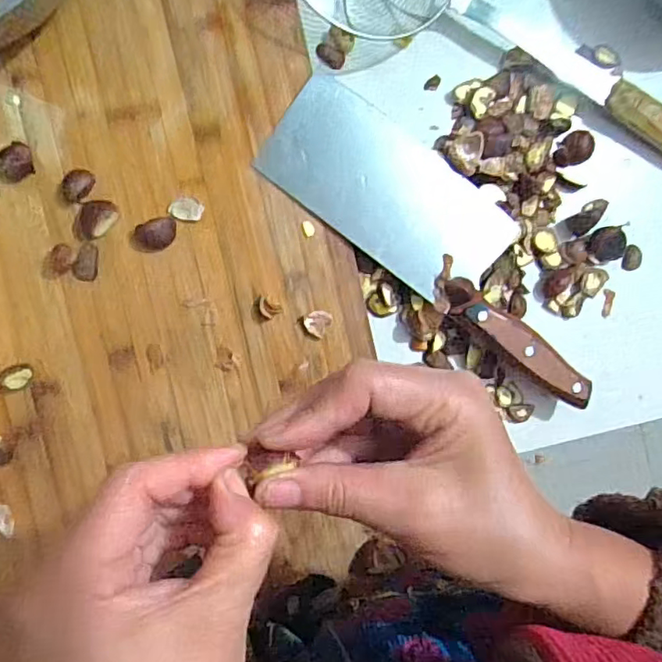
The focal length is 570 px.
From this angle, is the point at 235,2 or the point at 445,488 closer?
the point at 445,488

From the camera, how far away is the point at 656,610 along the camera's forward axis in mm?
223

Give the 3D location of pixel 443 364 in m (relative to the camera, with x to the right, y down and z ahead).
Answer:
(0.087, 0.026, 0.440)

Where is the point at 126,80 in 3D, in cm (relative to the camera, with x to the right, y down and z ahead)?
(-14.5, -17.7, 40.1)

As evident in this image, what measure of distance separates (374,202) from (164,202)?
0.15 metres

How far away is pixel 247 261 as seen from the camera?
409 mm

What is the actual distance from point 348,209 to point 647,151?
0.855ft

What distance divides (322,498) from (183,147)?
290 millimetres

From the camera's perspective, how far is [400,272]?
41.6 centimetres

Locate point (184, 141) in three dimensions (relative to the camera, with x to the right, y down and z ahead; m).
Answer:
(-0.105, -0.136, 0.405)

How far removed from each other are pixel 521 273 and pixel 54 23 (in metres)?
0.39

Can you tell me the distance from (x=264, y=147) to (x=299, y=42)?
0.08 meters

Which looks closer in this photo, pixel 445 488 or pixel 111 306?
pixel 445 488

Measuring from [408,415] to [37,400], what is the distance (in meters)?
0.30

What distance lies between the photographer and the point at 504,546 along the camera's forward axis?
0.693ft

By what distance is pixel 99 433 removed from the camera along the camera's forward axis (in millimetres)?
402

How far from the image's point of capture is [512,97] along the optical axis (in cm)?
44.5

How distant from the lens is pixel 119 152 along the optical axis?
401 mm

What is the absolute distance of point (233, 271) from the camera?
16.06 inches

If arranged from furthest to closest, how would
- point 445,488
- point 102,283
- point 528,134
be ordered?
point 528,134 → point 102,283 → point 445,488

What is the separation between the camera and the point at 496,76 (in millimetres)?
445

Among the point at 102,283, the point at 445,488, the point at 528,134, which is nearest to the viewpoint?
the point at 445,488

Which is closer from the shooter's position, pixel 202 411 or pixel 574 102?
pixel 202 411
